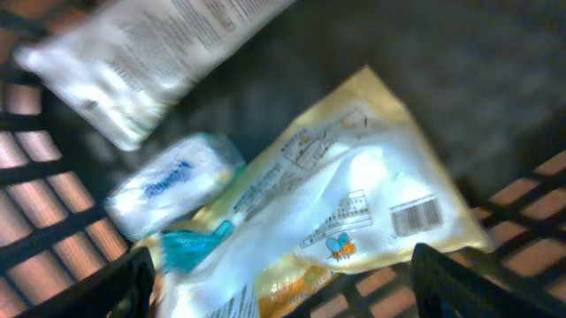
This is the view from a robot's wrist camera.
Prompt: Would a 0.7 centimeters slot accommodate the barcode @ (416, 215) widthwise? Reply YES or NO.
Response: NO

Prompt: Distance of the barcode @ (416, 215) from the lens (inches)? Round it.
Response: The depth is 6 inches.

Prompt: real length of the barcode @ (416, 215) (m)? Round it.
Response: It comes to about 0.03 meters.

